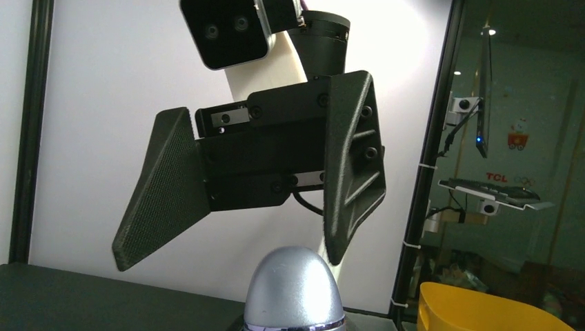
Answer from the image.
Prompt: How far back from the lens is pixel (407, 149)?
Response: 30.0 inches

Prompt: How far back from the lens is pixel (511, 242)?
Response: 100.1 inches

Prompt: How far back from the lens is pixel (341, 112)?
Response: 5.0 inches

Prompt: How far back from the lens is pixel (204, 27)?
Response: 6.4 inches

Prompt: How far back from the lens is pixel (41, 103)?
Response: 30.7 inches

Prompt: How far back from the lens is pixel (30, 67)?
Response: 29.7 inches

